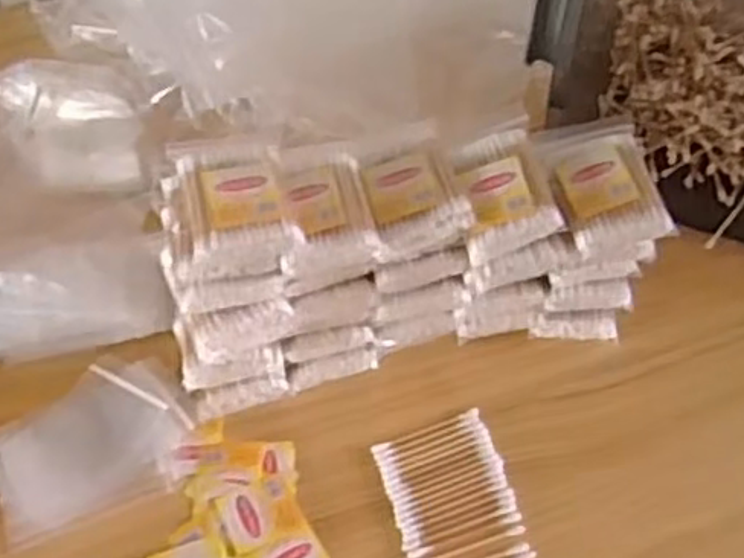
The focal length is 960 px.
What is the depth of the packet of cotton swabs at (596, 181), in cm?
59.6
